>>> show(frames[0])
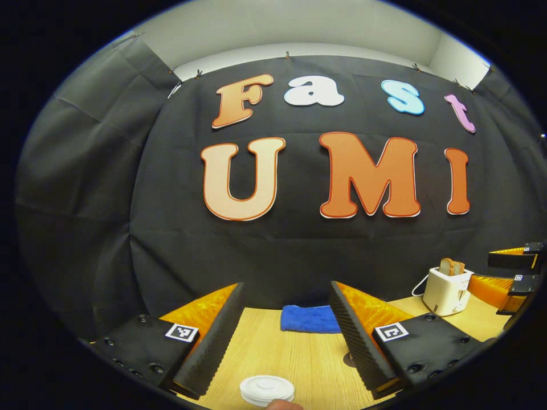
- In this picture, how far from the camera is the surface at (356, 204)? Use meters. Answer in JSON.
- {"result_m": 0.543}
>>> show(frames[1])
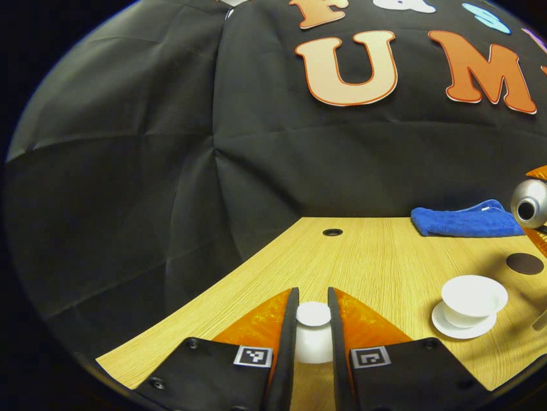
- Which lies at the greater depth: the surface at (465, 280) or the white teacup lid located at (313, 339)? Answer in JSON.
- {"result": "surface at (465, 280)"}
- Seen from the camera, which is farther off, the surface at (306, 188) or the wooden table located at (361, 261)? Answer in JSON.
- {"result": "surface at (306, 188)"}
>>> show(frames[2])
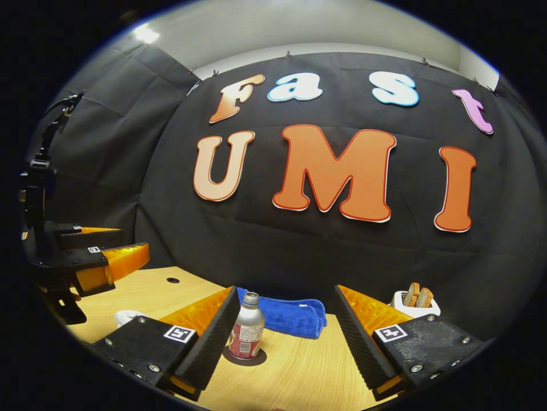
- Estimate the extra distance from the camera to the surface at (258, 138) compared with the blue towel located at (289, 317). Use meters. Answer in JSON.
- {"result_m": 0.171}
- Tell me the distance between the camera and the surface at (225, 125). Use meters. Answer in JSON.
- {"result_m": 0.707}
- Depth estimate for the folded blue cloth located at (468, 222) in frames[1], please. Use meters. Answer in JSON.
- {"result_m": 0.370}
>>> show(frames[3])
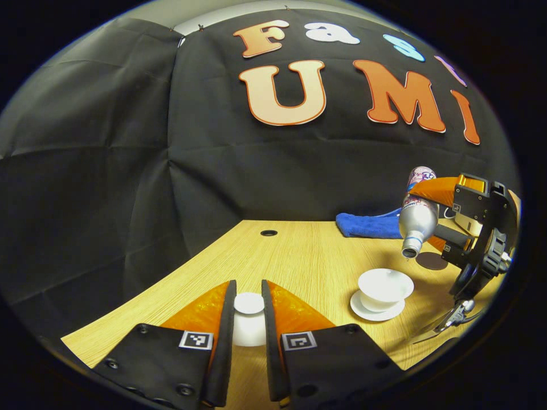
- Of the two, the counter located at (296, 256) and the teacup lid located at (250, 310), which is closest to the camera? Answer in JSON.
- {"result": "teacup lid"}
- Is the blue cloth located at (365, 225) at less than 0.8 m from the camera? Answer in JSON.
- {"result": true}
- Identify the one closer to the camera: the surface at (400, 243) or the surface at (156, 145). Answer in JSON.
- {"result": "surface at (400, 243)"}
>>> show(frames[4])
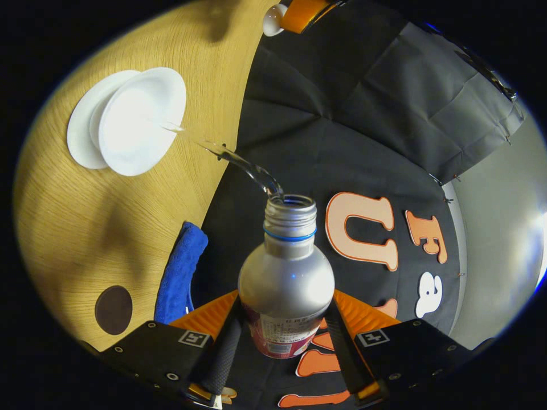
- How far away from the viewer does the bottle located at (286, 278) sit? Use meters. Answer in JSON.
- {"result_m": 0.083}
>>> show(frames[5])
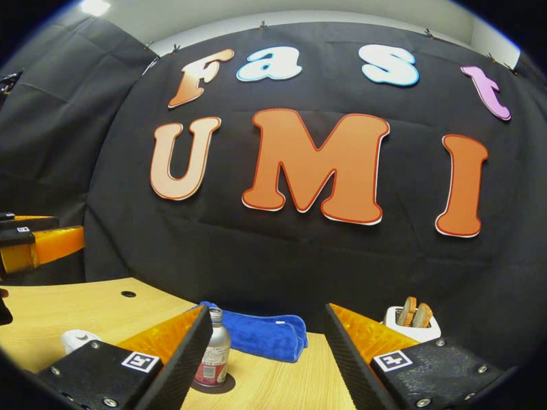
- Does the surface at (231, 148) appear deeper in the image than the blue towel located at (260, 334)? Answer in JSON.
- {"result": true}
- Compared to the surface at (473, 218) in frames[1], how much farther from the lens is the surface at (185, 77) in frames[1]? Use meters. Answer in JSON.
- {"result_m": 0.150}
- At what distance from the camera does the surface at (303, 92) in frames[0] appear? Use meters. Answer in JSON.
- {"result_m": 0.630}
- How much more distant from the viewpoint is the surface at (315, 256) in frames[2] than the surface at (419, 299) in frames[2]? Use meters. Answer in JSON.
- {"result_m": 0.231}
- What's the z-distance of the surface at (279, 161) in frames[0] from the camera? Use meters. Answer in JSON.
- {"result_m": 0.621}
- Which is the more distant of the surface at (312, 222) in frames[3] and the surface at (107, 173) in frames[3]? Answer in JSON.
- {"result": "surface at (312, 222) in frames[3]"}
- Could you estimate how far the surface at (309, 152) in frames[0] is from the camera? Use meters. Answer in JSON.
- {"result_m": 0.594}
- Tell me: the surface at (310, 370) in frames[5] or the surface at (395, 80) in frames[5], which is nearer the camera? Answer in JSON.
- {"result": "surface at (310, 370) in frames[5]"}
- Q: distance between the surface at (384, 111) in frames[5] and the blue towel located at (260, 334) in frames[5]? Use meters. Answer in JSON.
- {"result_m": 0.701}
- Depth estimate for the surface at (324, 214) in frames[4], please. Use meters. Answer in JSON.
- {"result_m": 0.557}
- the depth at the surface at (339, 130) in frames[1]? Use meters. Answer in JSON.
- {"result_m": 0.580}
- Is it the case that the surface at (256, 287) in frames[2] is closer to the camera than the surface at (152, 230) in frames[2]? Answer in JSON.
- {"result": true}
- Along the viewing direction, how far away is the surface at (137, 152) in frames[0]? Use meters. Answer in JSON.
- {"result_m": 0.630}
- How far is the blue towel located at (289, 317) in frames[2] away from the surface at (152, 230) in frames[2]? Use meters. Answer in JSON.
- {"result_m": 0.761}
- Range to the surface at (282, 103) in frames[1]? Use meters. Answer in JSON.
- {"result_m": 0.620}
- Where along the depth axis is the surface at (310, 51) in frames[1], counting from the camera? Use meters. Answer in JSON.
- {"result_m": 0.506}
